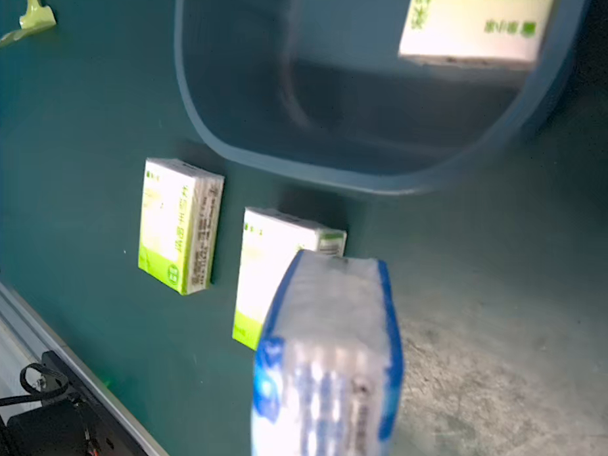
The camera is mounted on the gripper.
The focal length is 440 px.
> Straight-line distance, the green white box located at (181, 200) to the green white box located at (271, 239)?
7.7 centimeters
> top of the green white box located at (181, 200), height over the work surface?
2.9 centimeters
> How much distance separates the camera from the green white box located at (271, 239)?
23.2 centimeters
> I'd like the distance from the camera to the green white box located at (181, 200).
27.5 centimeters
